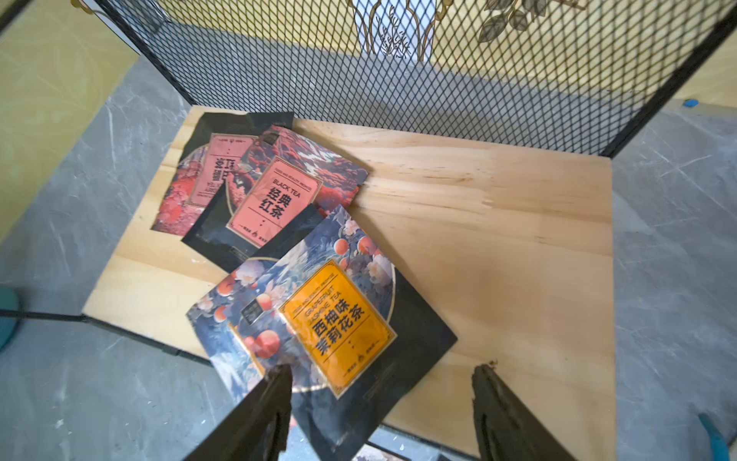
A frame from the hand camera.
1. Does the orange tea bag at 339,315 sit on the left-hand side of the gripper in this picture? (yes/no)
yes
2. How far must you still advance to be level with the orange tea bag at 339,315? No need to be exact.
Close to 36 millimetres.
